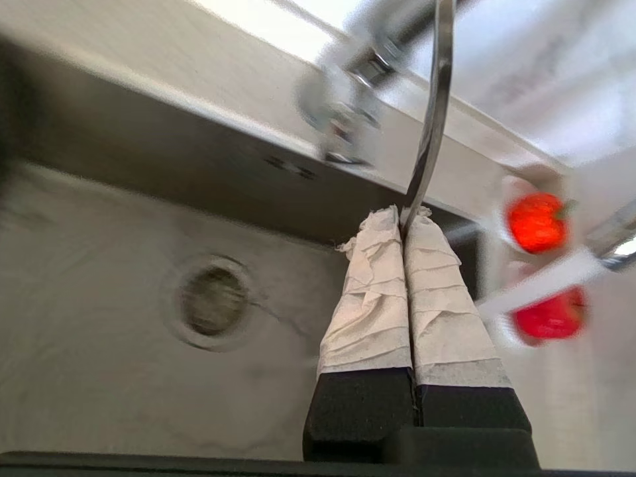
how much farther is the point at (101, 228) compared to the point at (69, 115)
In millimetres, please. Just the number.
122
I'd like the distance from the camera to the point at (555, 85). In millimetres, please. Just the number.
476
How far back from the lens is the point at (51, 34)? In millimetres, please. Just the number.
333
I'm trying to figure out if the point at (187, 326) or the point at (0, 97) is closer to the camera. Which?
point at (0, 97)
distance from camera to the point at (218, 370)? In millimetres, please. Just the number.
566
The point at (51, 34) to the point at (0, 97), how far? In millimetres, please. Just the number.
77
